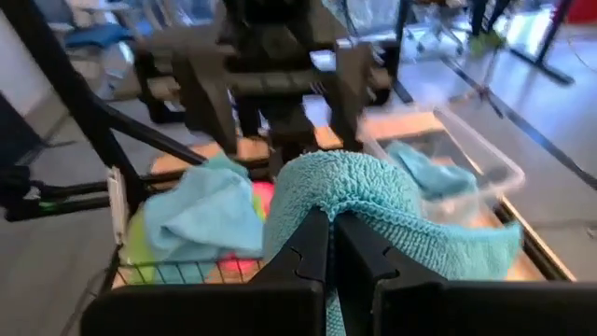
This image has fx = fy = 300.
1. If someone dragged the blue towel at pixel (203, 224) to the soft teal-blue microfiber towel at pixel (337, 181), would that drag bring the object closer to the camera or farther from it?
Closer.
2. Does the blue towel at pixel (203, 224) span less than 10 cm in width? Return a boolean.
False
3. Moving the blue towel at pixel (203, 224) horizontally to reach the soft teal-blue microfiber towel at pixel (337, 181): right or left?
Right.
